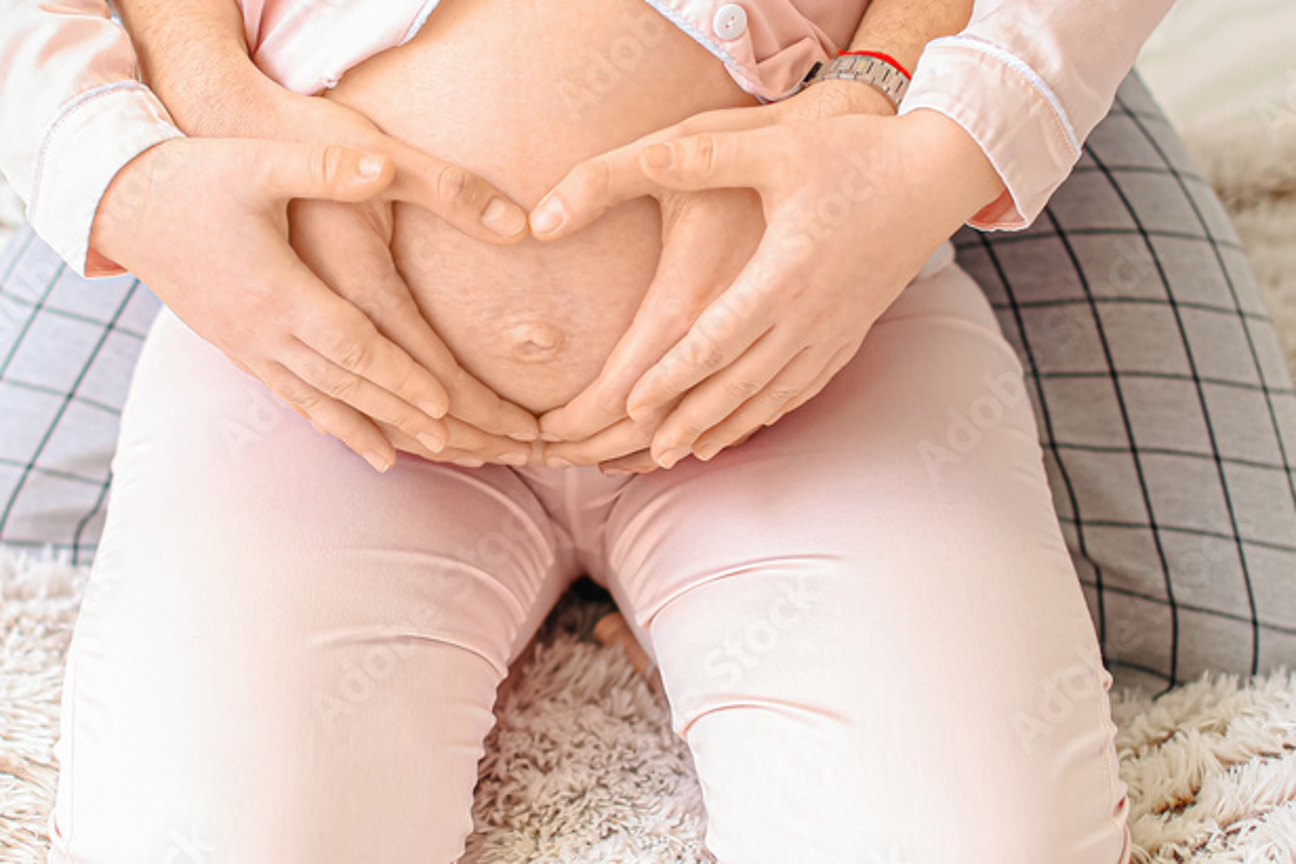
straight-line distance the checkered pants at (x=1061, y=286) to the pink pajama pants at (x=729, y=577): 23 centimetres
